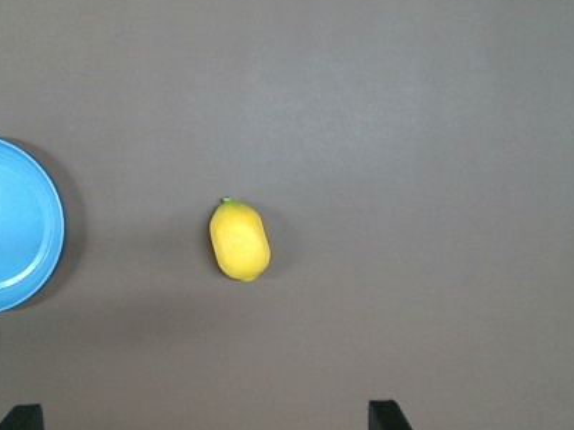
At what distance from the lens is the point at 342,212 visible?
63.7cm

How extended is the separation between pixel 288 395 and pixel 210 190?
25.7cm

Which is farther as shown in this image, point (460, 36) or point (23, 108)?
point (460, 36)

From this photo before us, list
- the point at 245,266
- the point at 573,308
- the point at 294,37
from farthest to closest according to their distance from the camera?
1. the point at 573,308
2. the point at 294,37
3. the point at 245,266

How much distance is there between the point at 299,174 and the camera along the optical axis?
0.629 metres

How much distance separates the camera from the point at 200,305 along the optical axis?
24.84 inches

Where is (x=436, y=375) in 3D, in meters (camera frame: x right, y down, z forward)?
(0.175, 0.188, 0.664)

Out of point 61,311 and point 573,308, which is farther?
point 573,308

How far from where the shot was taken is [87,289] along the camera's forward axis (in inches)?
24.30

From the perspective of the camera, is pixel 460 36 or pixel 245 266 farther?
pixel 460 36

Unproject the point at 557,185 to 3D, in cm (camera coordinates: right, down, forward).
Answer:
(31.1, -3.4, 65.8)

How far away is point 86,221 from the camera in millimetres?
611

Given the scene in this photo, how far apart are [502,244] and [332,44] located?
0.988ft

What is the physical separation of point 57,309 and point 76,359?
0.062 m

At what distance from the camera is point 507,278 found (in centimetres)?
66.2

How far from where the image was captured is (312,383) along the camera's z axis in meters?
0.651

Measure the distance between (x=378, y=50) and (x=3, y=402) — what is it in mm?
592

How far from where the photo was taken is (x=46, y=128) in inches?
23.54

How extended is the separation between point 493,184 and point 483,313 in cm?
15.2

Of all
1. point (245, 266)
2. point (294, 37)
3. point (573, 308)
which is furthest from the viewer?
point (573, 308)

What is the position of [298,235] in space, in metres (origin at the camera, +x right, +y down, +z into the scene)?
(0.012, 0.023, 0.635)

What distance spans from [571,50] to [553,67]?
0.028 m

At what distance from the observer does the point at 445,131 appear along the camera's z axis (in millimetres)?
640
